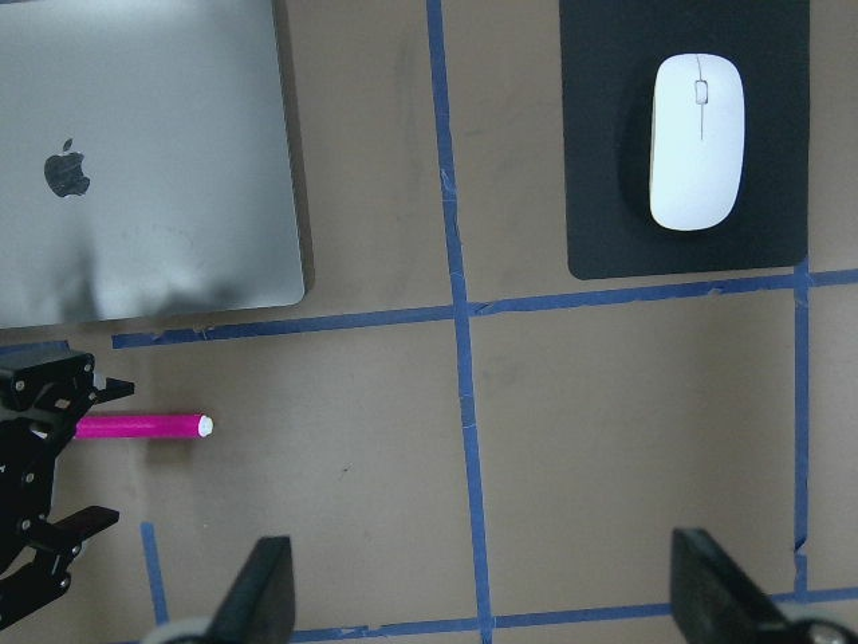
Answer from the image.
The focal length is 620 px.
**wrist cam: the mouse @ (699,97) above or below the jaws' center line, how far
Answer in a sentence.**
Go 6.8 inches up.

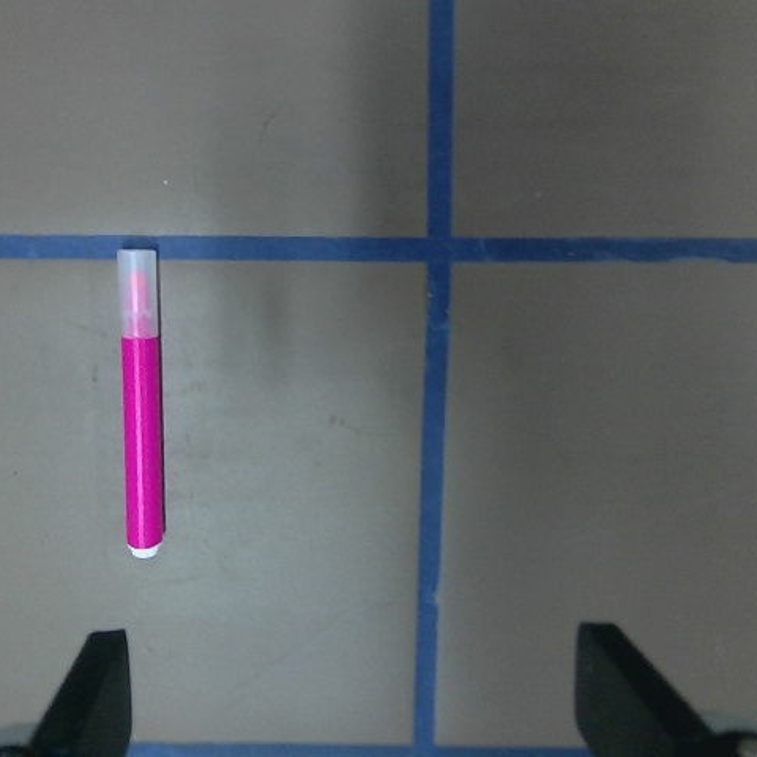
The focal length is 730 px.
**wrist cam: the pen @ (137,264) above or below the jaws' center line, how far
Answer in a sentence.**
Go 3.5 inches up.

